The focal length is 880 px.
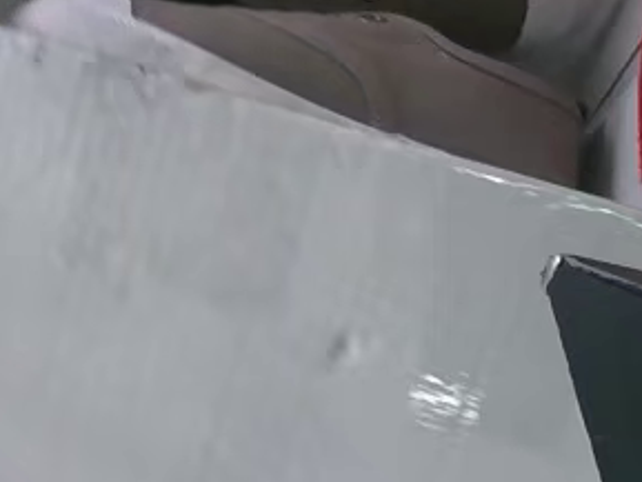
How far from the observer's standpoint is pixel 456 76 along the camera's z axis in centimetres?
22.1

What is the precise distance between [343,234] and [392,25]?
77mm

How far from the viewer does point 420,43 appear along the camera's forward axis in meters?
0.221

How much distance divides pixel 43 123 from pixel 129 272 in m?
0.033

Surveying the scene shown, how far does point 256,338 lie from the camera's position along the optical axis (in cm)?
17.1

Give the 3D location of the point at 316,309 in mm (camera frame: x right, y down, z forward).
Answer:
(-1, 13, 169)

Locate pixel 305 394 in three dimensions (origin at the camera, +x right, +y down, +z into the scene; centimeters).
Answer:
(-0.3, 3.0, 17.3)

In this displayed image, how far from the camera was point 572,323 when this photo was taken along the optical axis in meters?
0.105

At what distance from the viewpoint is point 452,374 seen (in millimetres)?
170

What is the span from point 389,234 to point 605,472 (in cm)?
7.4

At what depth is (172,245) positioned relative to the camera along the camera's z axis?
16.7 cm

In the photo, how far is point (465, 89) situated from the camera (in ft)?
0.725

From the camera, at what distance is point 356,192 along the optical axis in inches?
6.44

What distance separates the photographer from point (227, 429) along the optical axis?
0.175 m

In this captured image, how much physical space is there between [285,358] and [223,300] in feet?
0.054

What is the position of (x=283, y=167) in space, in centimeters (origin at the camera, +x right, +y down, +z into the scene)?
(-0.7, -1.3, 16.3)
